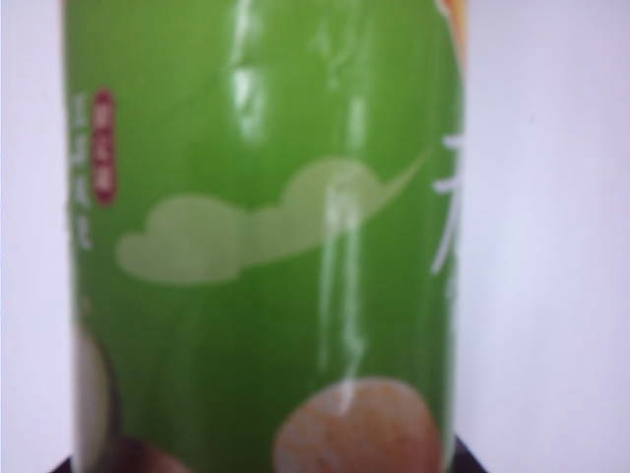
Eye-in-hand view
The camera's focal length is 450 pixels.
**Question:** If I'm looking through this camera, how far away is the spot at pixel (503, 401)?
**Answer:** About 19.1 centimetres.

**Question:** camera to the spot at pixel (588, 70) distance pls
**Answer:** About 19.2 centimetres.

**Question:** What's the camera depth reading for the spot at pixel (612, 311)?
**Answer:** About 18.9 centimetres.

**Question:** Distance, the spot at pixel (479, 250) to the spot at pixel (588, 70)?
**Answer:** About 9.0 centimetres.

